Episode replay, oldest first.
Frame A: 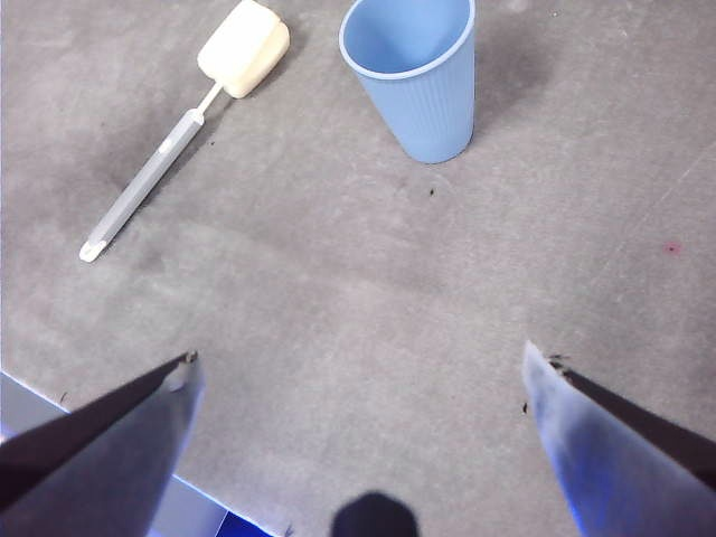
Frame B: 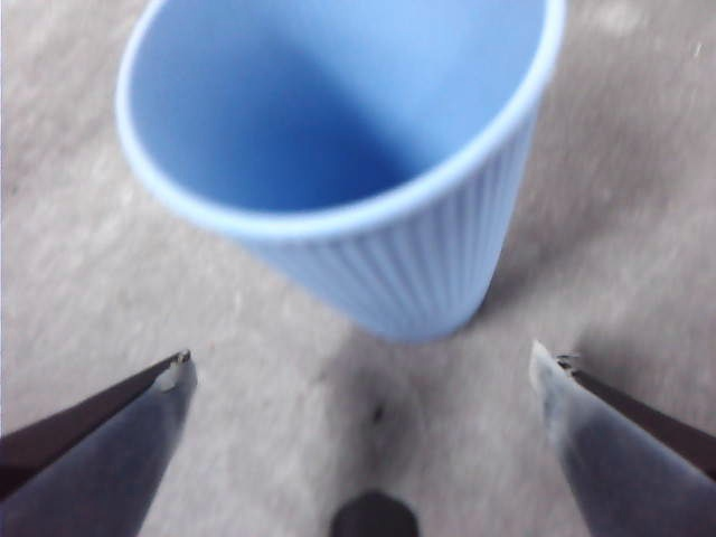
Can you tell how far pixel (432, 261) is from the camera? 9.6 cm from the camera.
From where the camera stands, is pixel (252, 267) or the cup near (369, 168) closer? The cup near (369, 168) is closest.
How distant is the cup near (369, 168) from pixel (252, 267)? Estimated: 6.6 cm.
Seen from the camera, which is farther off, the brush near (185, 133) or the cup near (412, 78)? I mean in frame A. It's the brush.
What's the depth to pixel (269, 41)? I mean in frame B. I'd say 12.5 cm.
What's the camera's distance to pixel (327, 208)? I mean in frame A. 39.7 cm.
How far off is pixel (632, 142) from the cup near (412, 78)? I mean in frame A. Around 16.5 cm, point to point.
